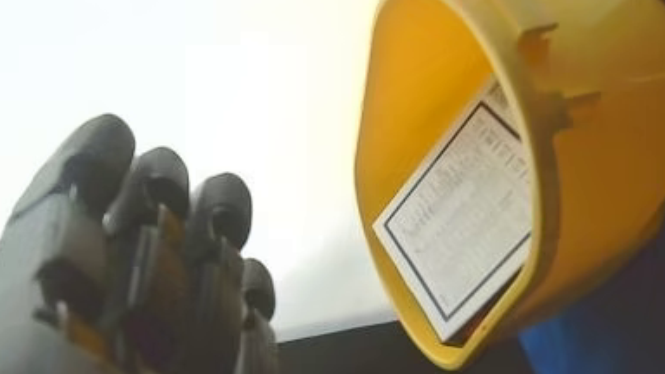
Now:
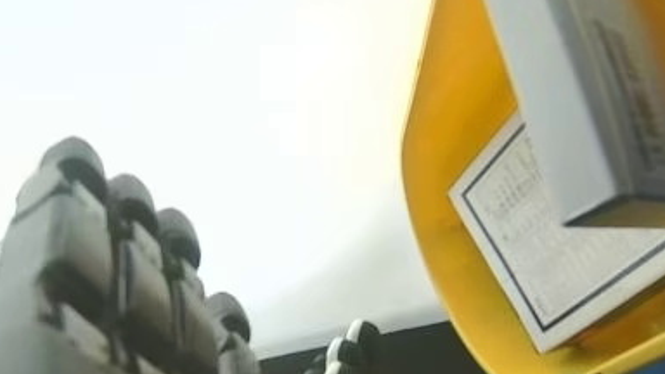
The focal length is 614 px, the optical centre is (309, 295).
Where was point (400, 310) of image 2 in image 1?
[358, 310]
